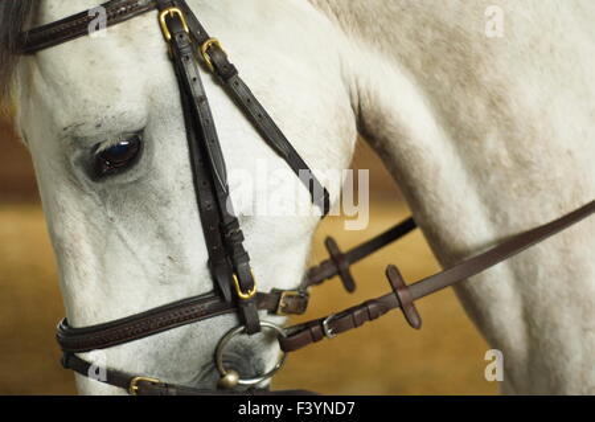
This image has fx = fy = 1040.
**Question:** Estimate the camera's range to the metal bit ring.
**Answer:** about 1.091 m

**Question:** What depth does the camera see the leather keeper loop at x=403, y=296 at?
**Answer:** about 1.088 m

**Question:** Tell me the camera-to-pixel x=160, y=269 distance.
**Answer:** about 1.046 m

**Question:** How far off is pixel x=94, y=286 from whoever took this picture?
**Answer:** about 1.052 m

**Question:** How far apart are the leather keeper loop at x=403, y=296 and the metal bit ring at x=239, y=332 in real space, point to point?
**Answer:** about 0.175 m

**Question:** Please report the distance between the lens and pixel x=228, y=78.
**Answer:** about 1.020 m

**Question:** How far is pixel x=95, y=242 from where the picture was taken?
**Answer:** about 1.042 m

